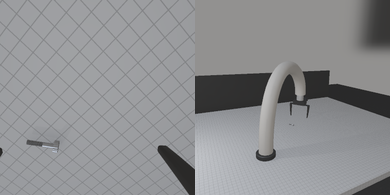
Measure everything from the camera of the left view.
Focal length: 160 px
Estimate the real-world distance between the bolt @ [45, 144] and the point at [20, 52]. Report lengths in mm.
92
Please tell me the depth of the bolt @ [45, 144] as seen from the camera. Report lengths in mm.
155
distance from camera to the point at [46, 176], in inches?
6.9
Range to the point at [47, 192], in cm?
18.3
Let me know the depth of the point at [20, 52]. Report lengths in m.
0.135
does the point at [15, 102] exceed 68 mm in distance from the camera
Yep
